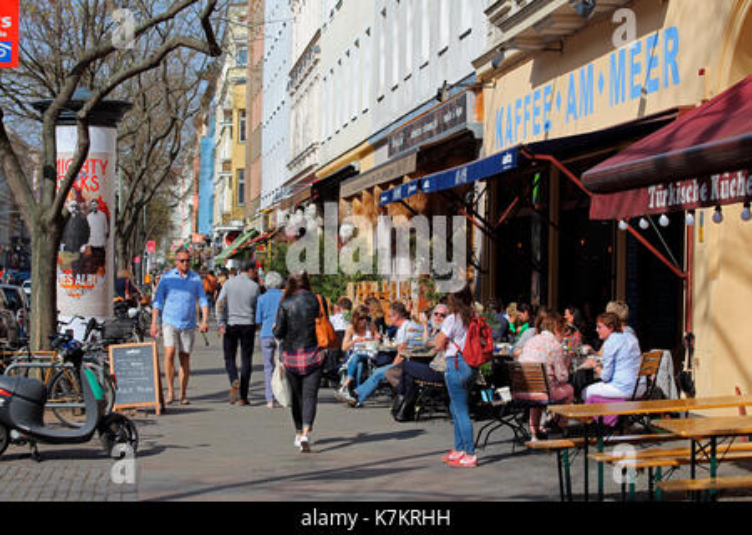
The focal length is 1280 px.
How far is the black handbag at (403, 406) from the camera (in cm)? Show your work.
Edges: (401, 395), (401, 422)
Physical span ≈ 31.2 cm
Span in pixels = 422 - 395 = 27 px
Depth = focal length × physical span / span in pixels = 1280 × 31.2 / 27 = 1479.1 cm
